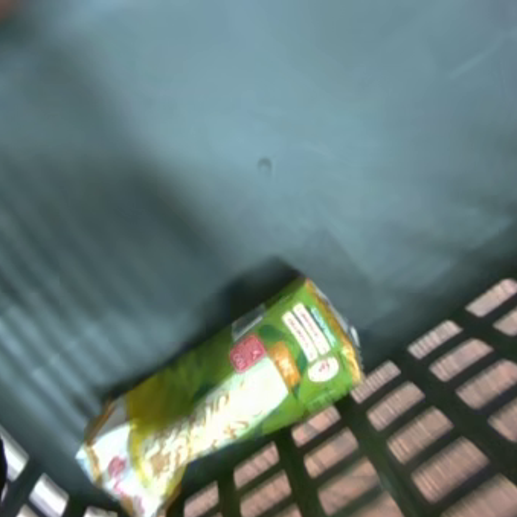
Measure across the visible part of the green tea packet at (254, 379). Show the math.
Real size ≈ 12.9 cm
Edge pixels: (99, 486), (343, 319)
Size in pixels = sqrt((343 - 99)^2 + (486 - 319)^2) = 296 px
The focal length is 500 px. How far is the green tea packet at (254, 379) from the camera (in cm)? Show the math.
Depth = focal length * real size / size in pixels = 500 * 12.9 / 296 = 21.8 cm
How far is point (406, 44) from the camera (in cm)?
23.9
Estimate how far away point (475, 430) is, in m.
0.189
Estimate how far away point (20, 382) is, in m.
0.246
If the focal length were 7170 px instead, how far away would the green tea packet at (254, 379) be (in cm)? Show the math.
Depth = focal length * real size / size in pixels = 7170 * 12.9 / 296 = 312.5 cm
